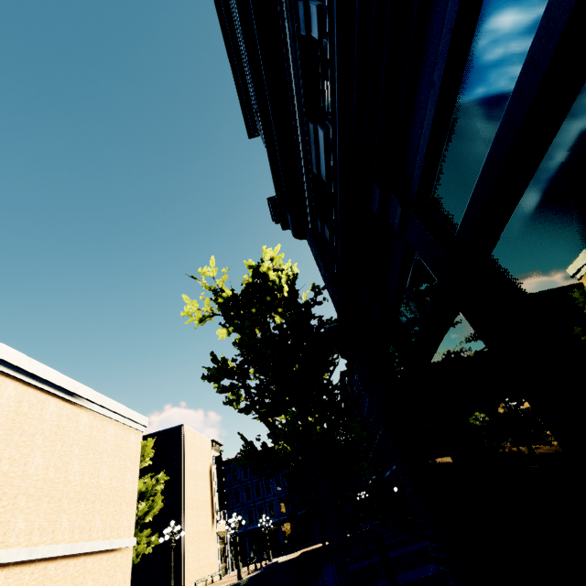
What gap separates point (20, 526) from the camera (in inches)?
451

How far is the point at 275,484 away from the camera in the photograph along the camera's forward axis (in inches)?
1825

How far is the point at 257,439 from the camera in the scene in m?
8.58

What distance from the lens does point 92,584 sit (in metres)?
13.8

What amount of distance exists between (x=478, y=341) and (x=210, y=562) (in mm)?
34225

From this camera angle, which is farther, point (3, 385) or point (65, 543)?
point (65, 543)

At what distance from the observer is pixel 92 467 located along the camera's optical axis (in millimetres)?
15672

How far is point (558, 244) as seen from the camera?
4.20 ft

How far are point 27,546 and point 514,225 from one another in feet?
60.3

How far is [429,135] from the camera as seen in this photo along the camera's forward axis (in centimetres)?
178

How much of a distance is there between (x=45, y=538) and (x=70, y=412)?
5.20 meters

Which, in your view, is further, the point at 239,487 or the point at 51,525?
the point at 239,487

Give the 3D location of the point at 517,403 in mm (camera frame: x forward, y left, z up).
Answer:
(1808, -1387, -681)

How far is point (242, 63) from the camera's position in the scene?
1051 centimetres

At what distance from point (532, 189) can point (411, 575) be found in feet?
32.0

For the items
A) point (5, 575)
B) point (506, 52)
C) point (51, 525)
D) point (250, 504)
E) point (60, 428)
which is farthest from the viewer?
point (250, 504)

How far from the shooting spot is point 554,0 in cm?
96

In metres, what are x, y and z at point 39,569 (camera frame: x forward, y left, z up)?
(11.70, 10.11, -11.03)

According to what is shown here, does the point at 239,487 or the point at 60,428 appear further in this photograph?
the point at 239,487

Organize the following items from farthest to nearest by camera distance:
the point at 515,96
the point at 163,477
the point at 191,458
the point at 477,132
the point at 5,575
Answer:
the point at 191,458
the point at 163,477
the point at 5,575
the point at 477,132
the point at 515,96

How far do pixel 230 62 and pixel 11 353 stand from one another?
1500 centimetres

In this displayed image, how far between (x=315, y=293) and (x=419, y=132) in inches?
391

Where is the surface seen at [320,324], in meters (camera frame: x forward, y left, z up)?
(9.20, -0.85, -0.99)
